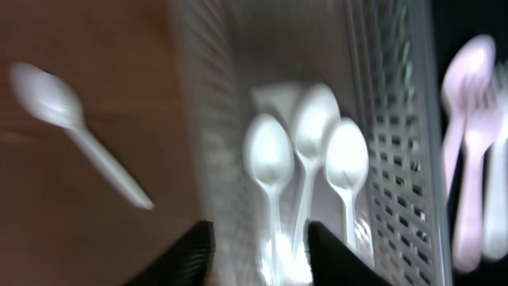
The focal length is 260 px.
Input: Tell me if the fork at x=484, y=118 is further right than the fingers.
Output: yes
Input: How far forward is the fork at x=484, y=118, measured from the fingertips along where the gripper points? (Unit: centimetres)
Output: 12.5
